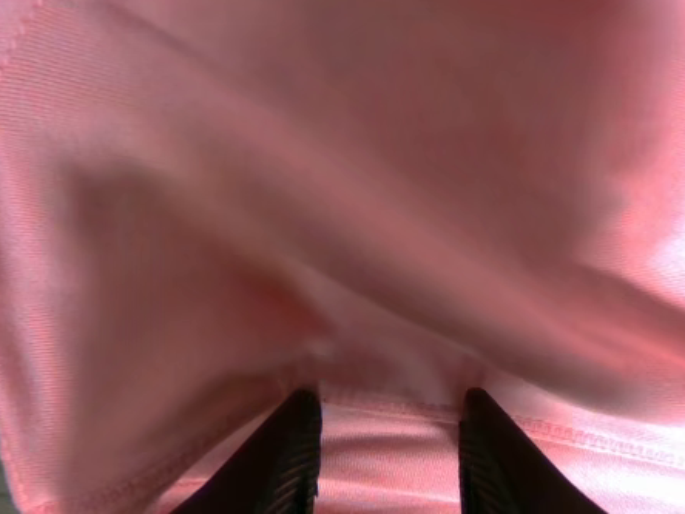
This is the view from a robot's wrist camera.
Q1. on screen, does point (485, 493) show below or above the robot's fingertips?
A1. below

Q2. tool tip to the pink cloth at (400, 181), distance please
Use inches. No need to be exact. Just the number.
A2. 2

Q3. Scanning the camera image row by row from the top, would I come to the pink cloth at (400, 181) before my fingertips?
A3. yes

